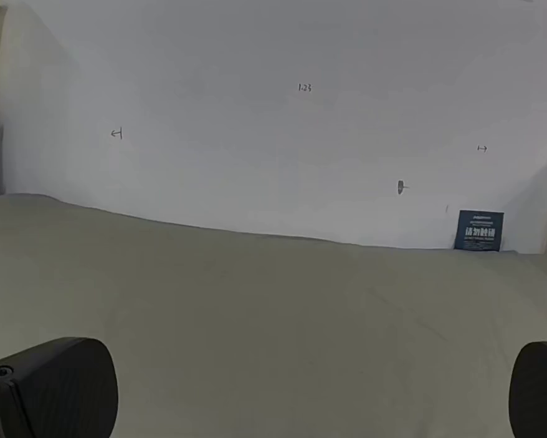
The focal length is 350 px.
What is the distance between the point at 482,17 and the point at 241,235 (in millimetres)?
1061

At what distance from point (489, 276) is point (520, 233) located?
1.348 feet

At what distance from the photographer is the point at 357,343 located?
55.4 centimetres

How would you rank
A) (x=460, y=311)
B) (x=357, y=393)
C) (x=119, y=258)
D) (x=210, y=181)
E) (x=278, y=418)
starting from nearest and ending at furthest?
(x=278, y=418), (x=357, y=393), (x=460, y=311), (x=119, y=258), (x=210, y=181)

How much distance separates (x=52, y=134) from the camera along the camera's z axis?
119.3 centimetres

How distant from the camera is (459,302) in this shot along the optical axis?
2.225 ft

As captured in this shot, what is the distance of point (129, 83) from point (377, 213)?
944 millimetres

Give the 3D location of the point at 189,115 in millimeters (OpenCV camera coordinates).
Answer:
(-281, -330, 1104)

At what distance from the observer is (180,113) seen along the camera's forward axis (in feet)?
3.627

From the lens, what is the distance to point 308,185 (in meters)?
1.110

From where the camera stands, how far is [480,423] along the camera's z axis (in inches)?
14.13

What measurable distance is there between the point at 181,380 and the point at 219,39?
0.976m

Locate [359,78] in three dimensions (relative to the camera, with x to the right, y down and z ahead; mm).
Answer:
(261, -429, 1004)

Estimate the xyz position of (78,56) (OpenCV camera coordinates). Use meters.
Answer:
(-0.746, -0.566, 1.104)

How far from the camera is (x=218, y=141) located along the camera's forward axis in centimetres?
111.2

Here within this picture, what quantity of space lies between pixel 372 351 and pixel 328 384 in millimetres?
112

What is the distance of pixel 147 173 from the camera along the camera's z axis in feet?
3.851

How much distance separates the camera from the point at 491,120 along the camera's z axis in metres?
0.977

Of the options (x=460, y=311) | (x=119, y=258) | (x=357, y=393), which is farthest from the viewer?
(x=119, y=258)

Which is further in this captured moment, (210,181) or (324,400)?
(210,181)

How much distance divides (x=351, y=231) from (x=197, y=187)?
1.719 ft

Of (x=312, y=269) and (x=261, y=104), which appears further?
(x=261, y=104)

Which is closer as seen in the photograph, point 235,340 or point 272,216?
point 235,340
